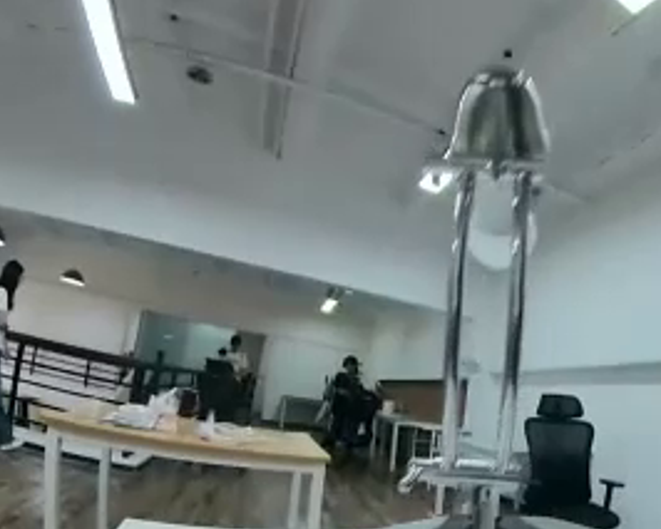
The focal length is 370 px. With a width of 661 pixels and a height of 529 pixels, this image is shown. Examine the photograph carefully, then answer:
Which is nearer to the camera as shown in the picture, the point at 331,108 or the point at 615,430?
the point at 615,430

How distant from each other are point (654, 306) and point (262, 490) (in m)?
3.744

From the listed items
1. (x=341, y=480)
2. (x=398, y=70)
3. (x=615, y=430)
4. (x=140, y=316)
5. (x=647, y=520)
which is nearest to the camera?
(x=647, y=520)

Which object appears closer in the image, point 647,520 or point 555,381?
point 647,520

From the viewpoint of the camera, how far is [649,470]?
66.86 inches

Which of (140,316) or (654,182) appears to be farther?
(140,316)

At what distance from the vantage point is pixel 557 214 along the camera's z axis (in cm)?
339.1

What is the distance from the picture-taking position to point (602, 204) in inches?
110.24

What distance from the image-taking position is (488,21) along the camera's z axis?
2196 millimetres

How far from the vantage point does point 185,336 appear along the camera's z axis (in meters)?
5.428

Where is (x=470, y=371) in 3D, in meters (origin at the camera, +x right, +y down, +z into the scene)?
(1.668, 1.303, 4.233)

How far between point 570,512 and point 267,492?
265.2 cm

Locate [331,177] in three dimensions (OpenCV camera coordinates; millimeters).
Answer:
(-6, -991, 4457)

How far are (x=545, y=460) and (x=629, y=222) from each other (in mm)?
2110

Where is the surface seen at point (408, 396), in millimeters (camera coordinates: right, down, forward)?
(1098, 1974, 5349)

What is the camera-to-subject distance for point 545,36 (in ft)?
6.813

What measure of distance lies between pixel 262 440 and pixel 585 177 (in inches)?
128.32

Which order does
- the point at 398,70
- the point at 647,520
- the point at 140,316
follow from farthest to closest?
the point at 140,316
the point at 398,70
the point at 647,520

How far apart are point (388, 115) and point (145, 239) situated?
106.24 inches

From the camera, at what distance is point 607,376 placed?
2.341 metres

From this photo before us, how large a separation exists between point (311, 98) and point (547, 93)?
6.624 ft

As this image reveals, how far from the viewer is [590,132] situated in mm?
2512

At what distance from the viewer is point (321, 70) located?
313.4 centimetres
